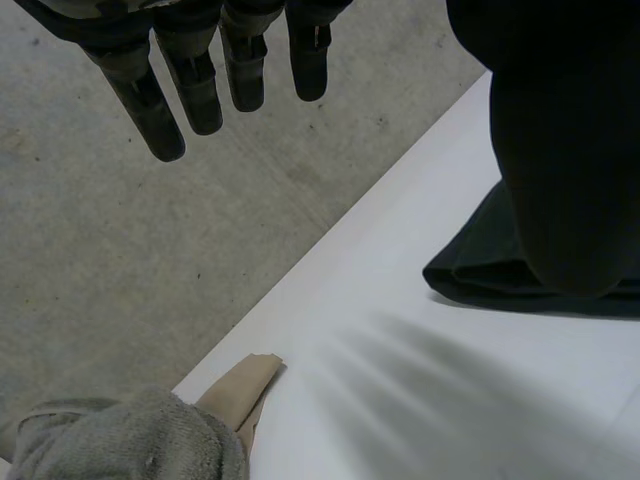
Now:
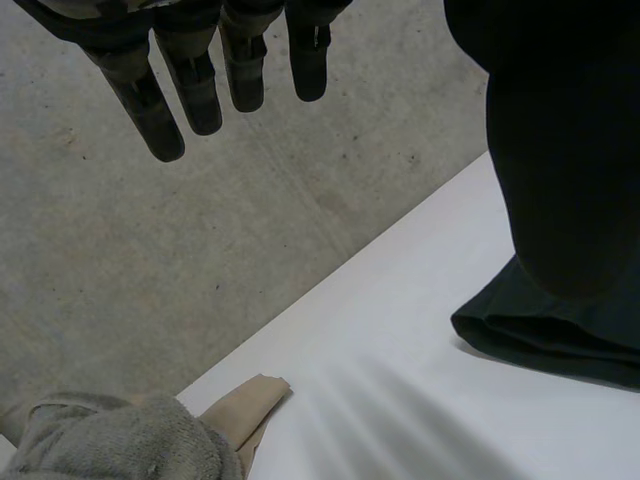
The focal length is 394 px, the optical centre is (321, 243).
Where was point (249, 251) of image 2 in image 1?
[226, 235]
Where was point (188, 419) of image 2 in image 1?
[181, 406]
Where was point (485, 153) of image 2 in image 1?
[453, 107]
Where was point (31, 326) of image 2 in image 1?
[9, 341]
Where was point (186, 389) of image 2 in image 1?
[181, 382]
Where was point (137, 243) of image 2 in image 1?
[109, 241]
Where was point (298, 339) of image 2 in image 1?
[287, 315]
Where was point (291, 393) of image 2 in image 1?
[284, 367]
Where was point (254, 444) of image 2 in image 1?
[253, 422]
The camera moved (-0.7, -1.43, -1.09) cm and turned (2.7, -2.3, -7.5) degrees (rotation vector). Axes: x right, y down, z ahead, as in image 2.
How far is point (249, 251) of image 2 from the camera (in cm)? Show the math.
Match in image 1: (226, 235)
Lens distortion: small
With the camera's turn undone = (226, 235) rotated by (-2.7, 2.3, 7.5) degrees = (243, 242)
Parallax in y = 242 − 251 = -9 px, too small to triangulate
Depth by eye ≈ 65.5 cm
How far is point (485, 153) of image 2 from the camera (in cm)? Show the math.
Match in image 1: (453, 107)
Lens distortion: small
With the camera's turn undone = (453, 107) rotated by (-2.7, 2.3, 7.5) degrees = (484, 145)
Parallax in y = 145 − 153 = -8 px, too small to triangulate
Depth by eye ≈ 76.9 cm
